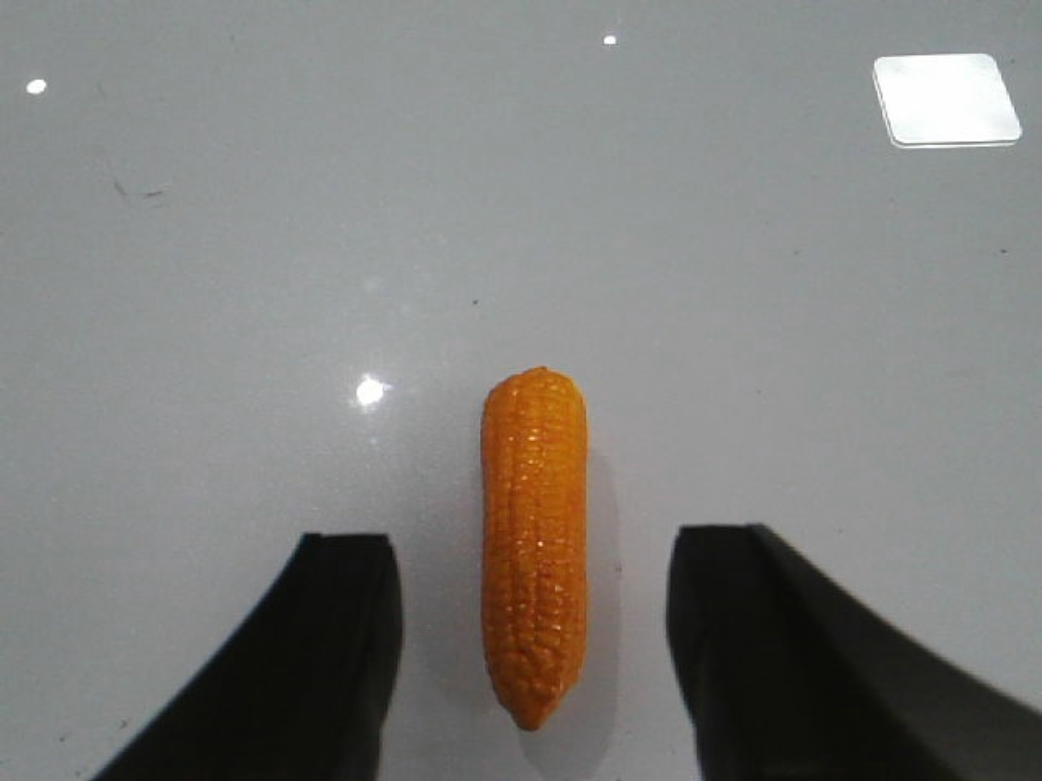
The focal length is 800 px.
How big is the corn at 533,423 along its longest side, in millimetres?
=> close to 136 millimetres
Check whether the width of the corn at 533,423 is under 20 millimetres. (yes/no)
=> no
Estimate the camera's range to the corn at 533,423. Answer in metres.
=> It's about 0.315 metres away.
